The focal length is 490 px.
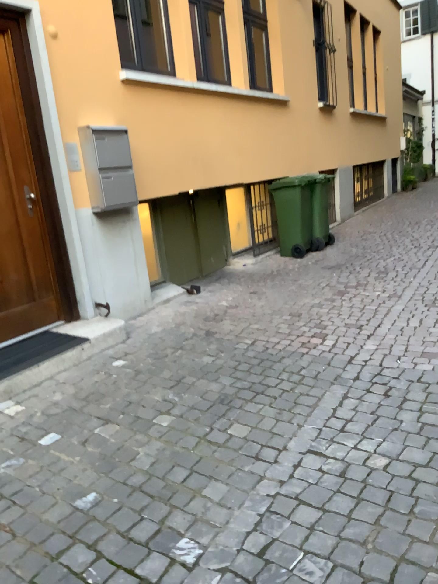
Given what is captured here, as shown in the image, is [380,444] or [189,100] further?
[189,100]

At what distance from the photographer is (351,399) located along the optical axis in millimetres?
2766

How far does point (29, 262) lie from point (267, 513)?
8.58 ft

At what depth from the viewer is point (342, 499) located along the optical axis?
1.95 metres

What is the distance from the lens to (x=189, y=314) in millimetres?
4469

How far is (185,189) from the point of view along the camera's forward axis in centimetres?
495

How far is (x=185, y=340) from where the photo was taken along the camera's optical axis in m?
3.87

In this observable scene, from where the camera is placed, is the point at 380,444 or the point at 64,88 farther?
the point at 64,88

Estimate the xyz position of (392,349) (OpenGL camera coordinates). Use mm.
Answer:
(1220, -444, -3398)

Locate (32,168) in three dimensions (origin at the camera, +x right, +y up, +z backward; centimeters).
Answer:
(-140, 88, -366)

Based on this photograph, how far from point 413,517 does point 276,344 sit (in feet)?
6.38

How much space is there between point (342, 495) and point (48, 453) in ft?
4.71

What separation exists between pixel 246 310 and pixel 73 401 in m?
1.99

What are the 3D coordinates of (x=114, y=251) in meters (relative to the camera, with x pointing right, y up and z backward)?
(-0.91, 0.30, -4.26)

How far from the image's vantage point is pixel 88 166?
3957 millimetres

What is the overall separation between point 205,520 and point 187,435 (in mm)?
631

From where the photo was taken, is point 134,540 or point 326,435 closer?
point 134,540

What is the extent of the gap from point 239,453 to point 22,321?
83.6 inches

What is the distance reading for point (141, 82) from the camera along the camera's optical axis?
4434mm

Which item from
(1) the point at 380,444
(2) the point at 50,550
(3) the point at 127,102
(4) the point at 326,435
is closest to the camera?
(2) the point at 50,550

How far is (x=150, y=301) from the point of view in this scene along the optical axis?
4.90 meters

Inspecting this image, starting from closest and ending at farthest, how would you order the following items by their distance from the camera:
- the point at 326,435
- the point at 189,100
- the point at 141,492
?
the point at 141,492, the point at 326,435, the point at 189,100

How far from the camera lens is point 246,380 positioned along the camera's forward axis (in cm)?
311
